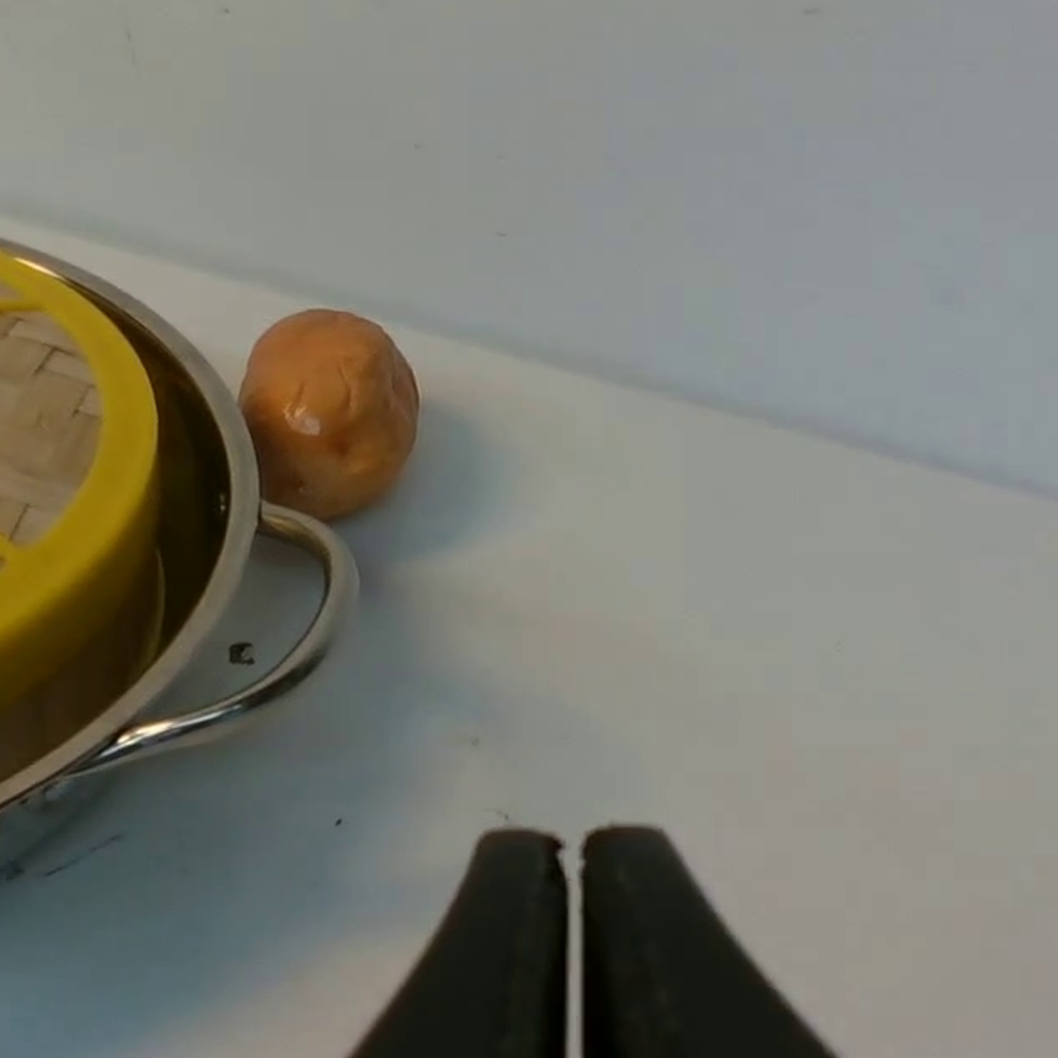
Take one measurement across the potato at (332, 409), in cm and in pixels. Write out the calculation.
Actual size ≈ 7.2 cm
Edges: (307, 310), (358, 509)
Size in the image = sqrt((358 - 307)^2 + (509 - 310)^2) = 205 px
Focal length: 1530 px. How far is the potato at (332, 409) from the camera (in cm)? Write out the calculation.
Depth = focal length * actual size / size in the image = 1530 * 7.2 / 205 = 53.7 cm
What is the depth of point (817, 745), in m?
0.491
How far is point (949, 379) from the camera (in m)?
0.593
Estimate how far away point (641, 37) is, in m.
0.540
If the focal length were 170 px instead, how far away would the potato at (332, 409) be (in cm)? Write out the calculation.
Depth = focal length * actual size / size in the image = 170 * 7.2 / 205 = 6.0 cm
